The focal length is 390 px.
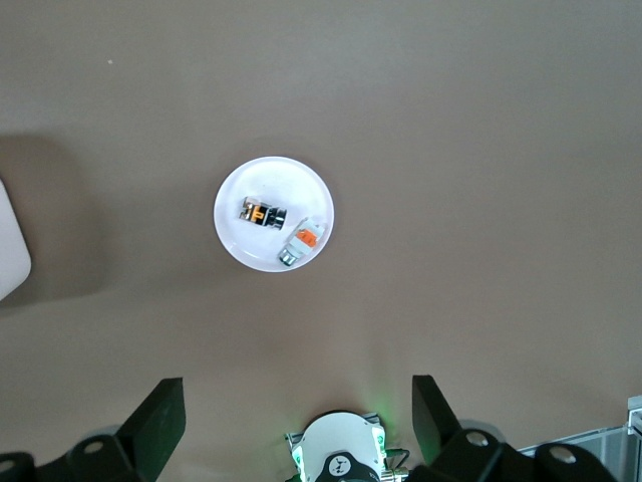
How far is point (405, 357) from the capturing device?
0.733 meters

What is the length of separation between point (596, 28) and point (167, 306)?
80.5 cm

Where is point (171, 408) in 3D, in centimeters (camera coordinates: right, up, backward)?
(-5.4, -5.9, -13.8)

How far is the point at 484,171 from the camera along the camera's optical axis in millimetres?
635

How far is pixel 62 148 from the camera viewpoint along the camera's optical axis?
55.5cm

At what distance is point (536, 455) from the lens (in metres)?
0.099

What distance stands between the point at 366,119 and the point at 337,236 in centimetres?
18.9

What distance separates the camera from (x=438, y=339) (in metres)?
0.728

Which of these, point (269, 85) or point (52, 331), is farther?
point (52, 331)

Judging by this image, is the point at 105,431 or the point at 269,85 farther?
the point at 105,431

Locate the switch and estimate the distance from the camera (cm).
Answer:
[264,214], 58.1 cm

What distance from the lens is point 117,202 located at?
58.8cm

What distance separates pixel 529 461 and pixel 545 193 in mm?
661

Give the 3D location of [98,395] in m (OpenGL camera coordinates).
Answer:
(-0.401, -0.272, -0.686)

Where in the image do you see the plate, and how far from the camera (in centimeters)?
(271, 181), 59.5 centimeters

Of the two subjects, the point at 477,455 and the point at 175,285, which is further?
the point at 175,285

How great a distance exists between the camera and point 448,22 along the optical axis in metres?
0.560

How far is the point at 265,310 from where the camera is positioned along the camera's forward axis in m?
0.671

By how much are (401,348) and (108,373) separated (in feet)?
1.725
